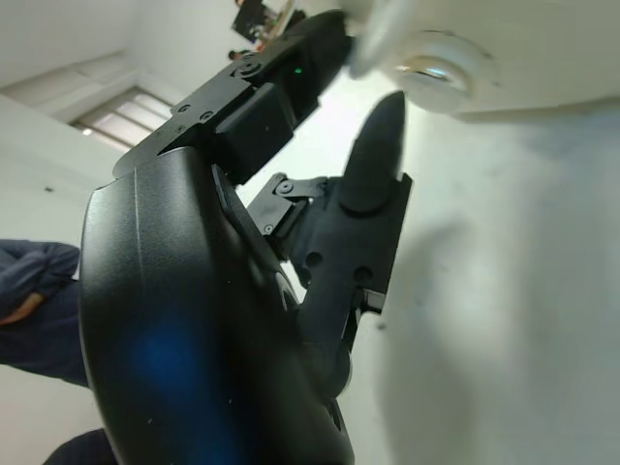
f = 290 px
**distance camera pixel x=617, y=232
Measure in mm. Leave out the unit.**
86

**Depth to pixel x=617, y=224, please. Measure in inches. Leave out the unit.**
3

